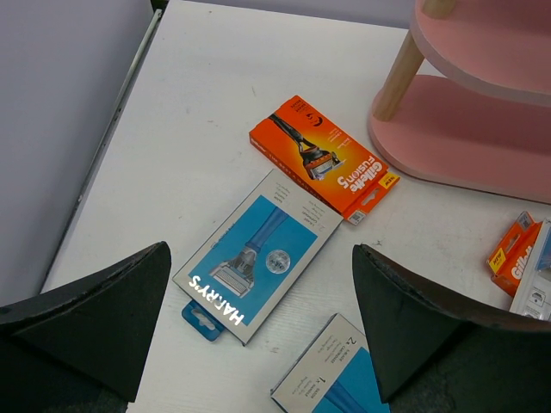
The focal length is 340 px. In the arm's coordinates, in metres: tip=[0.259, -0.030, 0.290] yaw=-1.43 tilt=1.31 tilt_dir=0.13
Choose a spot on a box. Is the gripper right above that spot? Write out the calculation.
Box: at (331, 379)
Spot straight below the gripper: (265, 318)
Gap right in the image ≈ 0.070 m
Gap up in the image ≈ -0.060 m
Image right, in the arm's axes = (cos(yaw), sin(yaw)) = (cos(-1.43), sin(-1.43)) = (0.140, -0.990)
Image up, in the arm's axes = (-sin(yaw), cos(yaw)) = (0.990, 0.140)
Move = gap right × image right + gap up × image up = 0.070 × (0.140, -0.990) + (-0.060) × (0.990, 0.140) = (-0.050, -0.078) m
Target = tip + move = (0.259, -0.030) + (-0.050, -0.078) = (0.209, -0.108) m
Length of the move = √((-0.050)² + (-0.078)²) = 0.093 m
Lined up (within 0.02 m)? 0.093 ≥ 0.02, so no
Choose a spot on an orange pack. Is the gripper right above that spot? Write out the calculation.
Orange pack: at (301, 141)
Spot straight below the gripper: (265, 318)
Gap right in the image ≈ 0.046 m
Gap up in the image ≈ 0.237 m
Image right, in the arm's axes = (cos(yaw), sin(yaw)) = (cos(-1.43), sin(-1.43)) = (0.140, -0.990)
Image up, in the arm's axes = (-sin(yaw), cos(yaw)) = (0.990, 0.140)
Move = gap right × image right + gap up × image up = 0.046 × (0.140, -0.990) + 0.237 × (0.990, 0.140) = (0.241, -0.012) m
Target = tip + move = (0.259, -0.030) + (0.241, -0.012) = (0.500, -0.042) m
Length of the move = √(0.241² + (-0.012)²) = 0.241 m
Lined up (within 0.02 m)? 0.241 ≥ 0.02, so no
